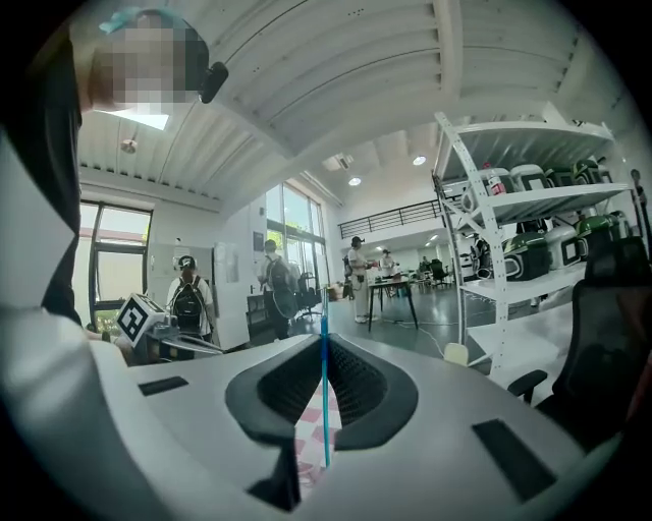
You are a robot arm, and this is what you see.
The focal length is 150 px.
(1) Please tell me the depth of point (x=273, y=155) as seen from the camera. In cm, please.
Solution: 181.4 centimeters
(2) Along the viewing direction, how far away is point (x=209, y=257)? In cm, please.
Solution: 206.0 centimeters
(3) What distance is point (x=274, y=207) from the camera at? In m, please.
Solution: 4.472 meters
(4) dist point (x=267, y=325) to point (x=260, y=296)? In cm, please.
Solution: 66.0 centimeters
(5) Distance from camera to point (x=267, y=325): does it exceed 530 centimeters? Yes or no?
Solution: no
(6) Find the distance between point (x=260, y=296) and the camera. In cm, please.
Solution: 316.6 centimeters
